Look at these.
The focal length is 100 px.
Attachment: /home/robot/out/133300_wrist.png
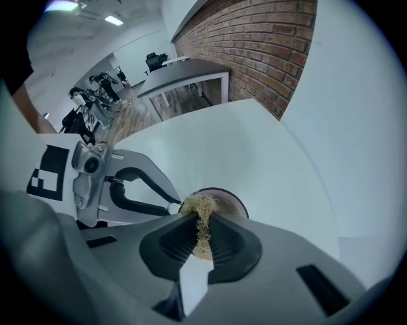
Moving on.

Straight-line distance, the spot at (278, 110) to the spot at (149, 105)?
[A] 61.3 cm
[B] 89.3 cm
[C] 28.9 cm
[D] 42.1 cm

[B] 89.3 cm

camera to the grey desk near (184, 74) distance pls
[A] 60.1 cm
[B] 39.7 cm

[A] 60.1 cm

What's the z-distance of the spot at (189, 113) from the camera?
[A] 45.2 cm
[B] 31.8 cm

[B] 31.8 cm

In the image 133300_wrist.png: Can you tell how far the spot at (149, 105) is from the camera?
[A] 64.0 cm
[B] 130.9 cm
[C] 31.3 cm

[A] 64.0 cm

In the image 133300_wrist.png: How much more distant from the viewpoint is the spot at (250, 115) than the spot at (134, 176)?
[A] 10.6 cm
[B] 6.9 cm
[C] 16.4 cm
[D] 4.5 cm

[C] 16.4 cm

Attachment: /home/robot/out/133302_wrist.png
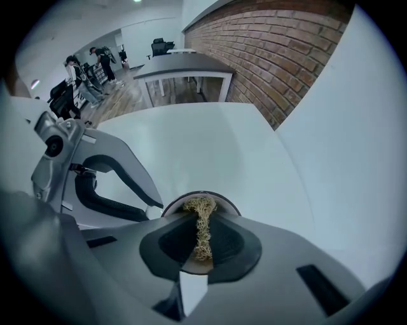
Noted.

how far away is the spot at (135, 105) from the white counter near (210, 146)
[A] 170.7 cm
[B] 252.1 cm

[A] 170.7 cm

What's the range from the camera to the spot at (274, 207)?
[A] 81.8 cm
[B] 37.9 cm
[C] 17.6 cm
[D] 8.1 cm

[C] 17.6 cm

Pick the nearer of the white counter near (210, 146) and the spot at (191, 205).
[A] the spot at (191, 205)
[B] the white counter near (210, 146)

[A] the spot at (191, 205)

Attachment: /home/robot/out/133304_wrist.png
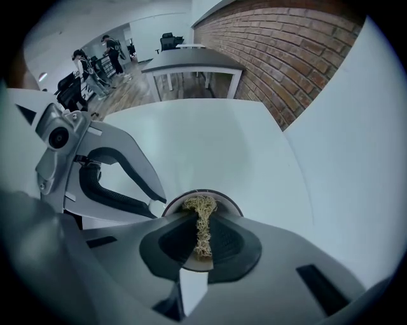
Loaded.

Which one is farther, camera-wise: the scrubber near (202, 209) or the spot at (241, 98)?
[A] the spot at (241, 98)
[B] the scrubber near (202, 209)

[A] the spot at (241, 98)

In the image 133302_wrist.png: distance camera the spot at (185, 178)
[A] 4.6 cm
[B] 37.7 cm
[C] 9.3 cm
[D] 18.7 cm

[D] 18.7 cm

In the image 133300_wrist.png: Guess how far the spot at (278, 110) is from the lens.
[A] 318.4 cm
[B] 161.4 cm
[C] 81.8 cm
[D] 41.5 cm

[D] 41.5 cm

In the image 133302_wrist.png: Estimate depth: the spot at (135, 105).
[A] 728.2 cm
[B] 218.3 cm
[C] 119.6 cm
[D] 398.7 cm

[C] 119.6 cm

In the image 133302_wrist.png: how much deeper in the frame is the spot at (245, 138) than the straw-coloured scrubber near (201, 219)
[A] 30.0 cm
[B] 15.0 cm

[B] 15.0 cm

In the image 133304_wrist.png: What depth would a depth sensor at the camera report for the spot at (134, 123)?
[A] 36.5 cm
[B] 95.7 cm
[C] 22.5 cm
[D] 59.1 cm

[C] 22.5 cm

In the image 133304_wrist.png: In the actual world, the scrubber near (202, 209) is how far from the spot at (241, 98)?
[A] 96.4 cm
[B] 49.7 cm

[A] 96.4 cm

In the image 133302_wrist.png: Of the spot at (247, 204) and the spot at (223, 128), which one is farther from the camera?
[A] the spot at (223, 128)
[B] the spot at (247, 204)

[A] the spot at (223, 128)

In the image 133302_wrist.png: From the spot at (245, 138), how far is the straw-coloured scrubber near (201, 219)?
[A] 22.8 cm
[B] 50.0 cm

[A] 22.8 cm

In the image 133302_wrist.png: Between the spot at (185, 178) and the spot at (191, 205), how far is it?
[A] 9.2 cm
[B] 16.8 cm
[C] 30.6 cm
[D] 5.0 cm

[A] 9.2 cm

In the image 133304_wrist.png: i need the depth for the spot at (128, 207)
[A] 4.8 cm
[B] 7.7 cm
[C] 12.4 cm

[B] 7.7 cm

